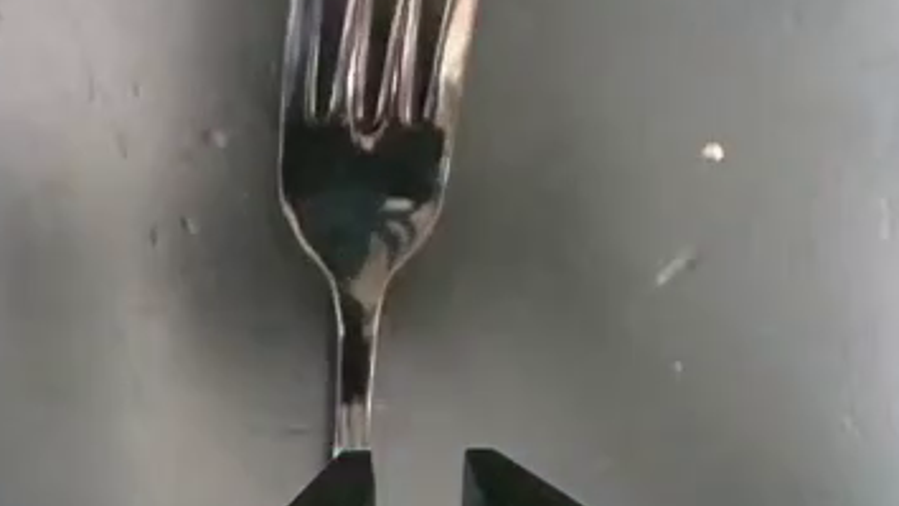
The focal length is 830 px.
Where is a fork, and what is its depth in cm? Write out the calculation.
Location: (366, 125)
Opposite edges: (281, 147), (448, 168)
Size in the image = √((448 − 281)² + (168 − 147)²) = 168 px
Physical size ≈ 2.5 cm
Distance from the camera = focal length × physical size ÷ size in the image = 830 × 2.5 ÷ 168 = 12.4 cm
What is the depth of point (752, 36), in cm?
12.8
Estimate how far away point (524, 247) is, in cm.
13.5
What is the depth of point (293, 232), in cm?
13.0
